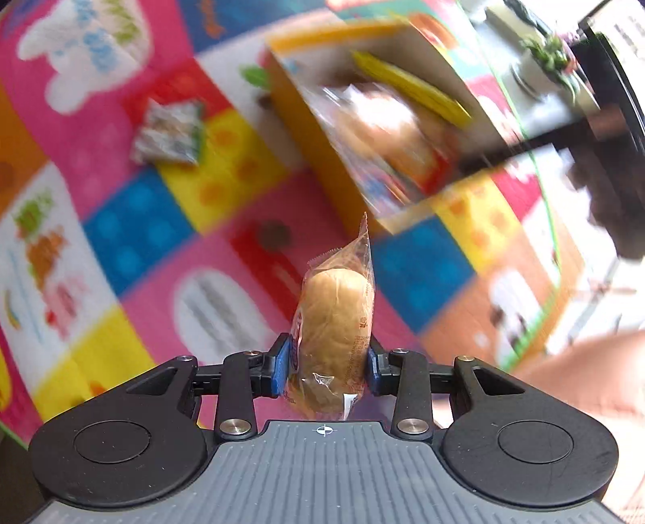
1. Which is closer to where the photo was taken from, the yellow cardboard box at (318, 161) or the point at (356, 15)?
The yellow cardboard box at (318, 161).
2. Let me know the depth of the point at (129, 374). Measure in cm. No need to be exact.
22 cm.
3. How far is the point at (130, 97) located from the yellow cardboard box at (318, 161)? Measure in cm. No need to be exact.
23 cm.
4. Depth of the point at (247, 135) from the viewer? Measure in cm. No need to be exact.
26 cm.
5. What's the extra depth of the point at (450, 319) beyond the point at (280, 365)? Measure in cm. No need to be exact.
16 cm.
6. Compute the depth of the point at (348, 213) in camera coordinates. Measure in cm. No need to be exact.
24 cm.
